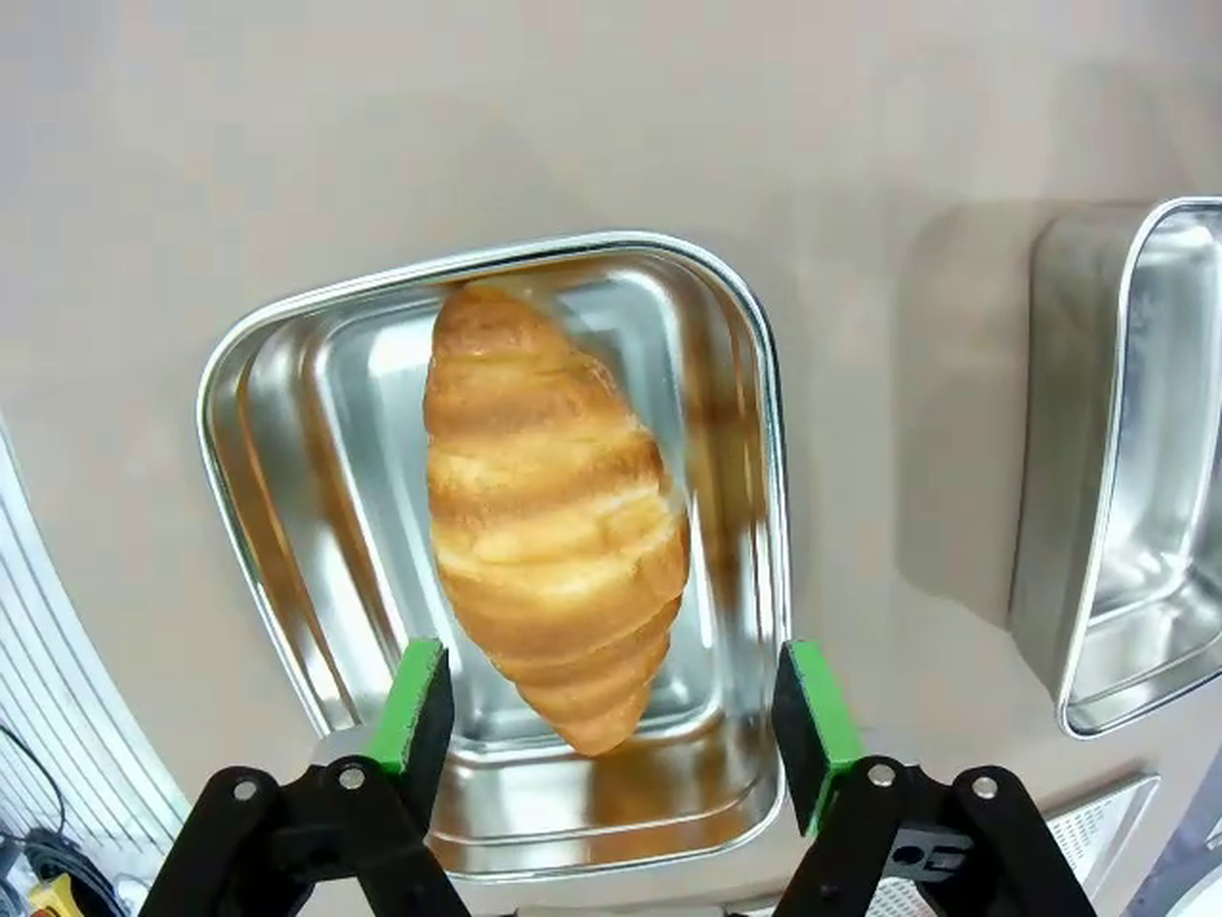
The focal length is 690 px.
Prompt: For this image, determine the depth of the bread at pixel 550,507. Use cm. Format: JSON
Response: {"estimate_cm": 16.0}

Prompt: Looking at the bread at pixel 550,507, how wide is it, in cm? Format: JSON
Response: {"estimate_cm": 6.4}

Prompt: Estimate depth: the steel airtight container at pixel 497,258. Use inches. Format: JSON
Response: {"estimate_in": 5.0}

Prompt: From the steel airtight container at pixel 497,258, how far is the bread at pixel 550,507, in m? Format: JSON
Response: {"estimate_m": 0.060}

